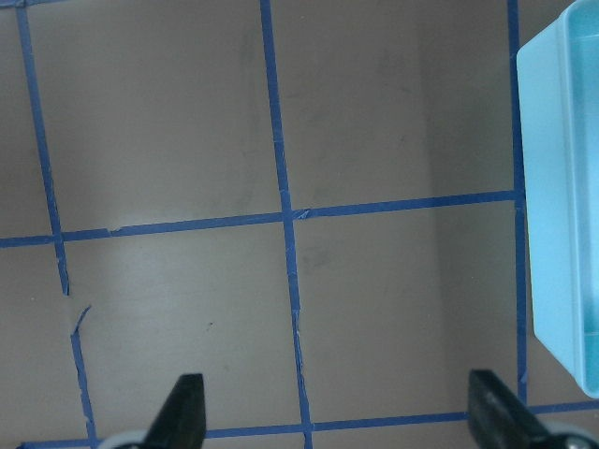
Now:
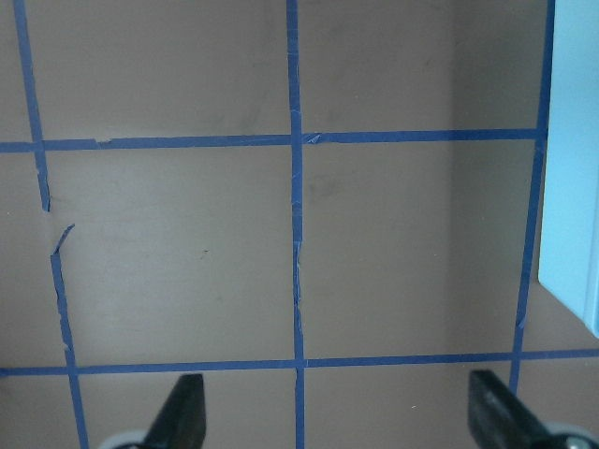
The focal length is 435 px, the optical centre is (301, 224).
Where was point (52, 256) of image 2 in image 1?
[72, 336]
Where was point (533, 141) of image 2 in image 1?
[512, 202]
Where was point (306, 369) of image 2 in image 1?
[313, 433]
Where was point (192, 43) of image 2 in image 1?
[188, 139]
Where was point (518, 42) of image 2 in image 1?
[487, 113]
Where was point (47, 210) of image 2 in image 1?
[66, 294]
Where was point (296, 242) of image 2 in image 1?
[294, 311]
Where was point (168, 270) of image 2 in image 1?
[177, 344]
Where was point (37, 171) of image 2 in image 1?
[57, 260]
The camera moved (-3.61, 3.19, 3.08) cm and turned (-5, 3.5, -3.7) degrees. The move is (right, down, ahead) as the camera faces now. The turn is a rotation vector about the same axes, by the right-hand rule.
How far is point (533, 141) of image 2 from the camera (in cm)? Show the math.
Match in image 1: (512, 202)
Lens distortion: small
With the camera's turn undone = (512, 202) rotated by (5, -3.5, 3.7) degrees = (484, 177)
Disparity in x = 484 − 533 = -49 px
Pixels from centre = 484 − 301 = 183 px
Depth = (focal length × move right − pixels from centre × move ahead) / disparity = (435 × (-3.61) − 183 × 3.08) / (-49) = (-1570.35 − 563.64) / (-49) = -2133.99 / (-49) = 43.6 cm
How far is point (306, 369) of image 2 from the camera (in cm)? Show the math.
Match in image 1: (313, 433)
Lens distortion: small
With the camera's turn undone = (313, 433) rotated by (5, -3.5, 3.7) degrees = (275, 388)
Disparity in x = 275 − 306 = -31 px
Pixels from centre = 275 − 301 = -26 px
Depth = (focal length × move right − pixels from centre × move ahead) / disparity = (435 × (-3.61) − (-26) × 3.08) / (-31) = (-1570.35 − (-80.08)) / (-31) = -1490.27 / (-31) = 48.1 cm
